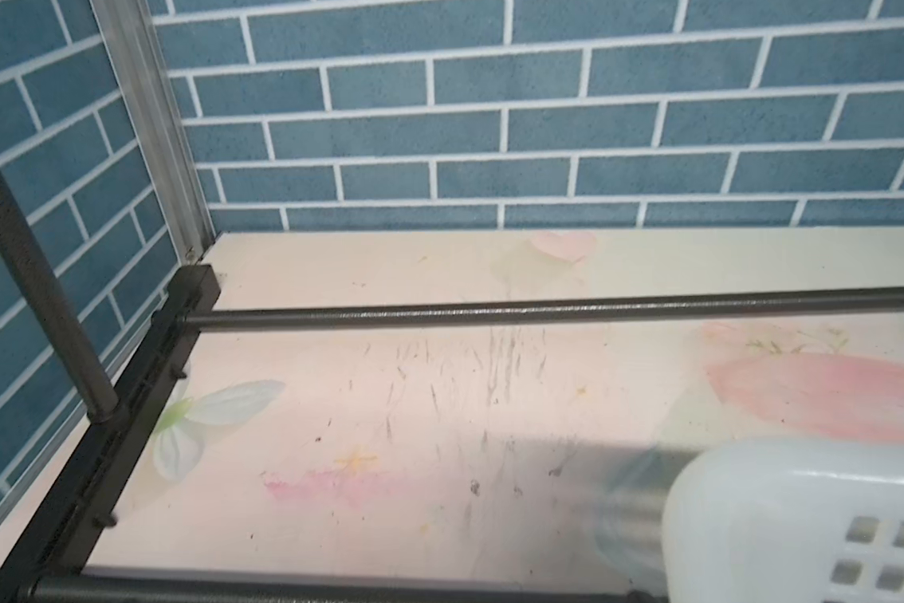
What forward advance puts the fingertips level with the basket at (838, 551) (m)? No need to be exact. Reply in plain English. Projected onto the approach axis, the distance from the fingertips to the basket at (838, 551) comes to 0.03 m.
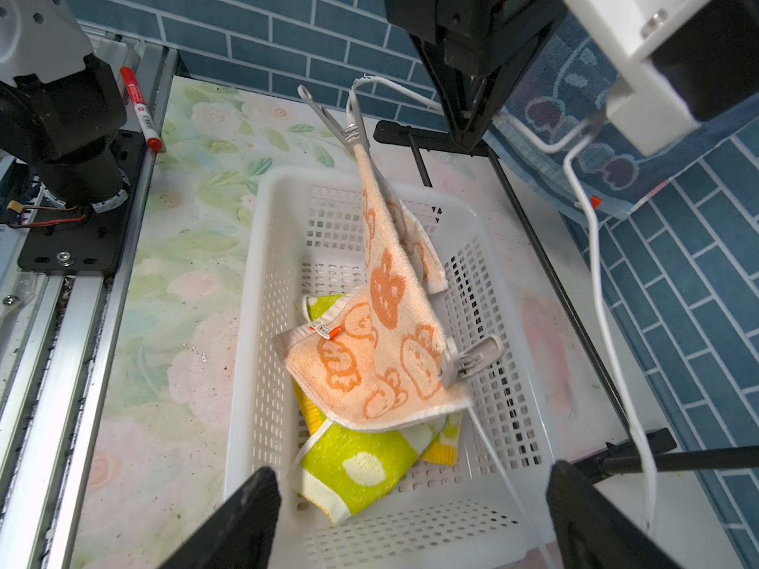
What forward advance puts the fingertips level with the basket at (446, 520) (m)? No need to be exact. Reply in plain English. Projected onto the approach axis, the distance from the fingertips to the basket at (446, 520) comes to 0.11 m.
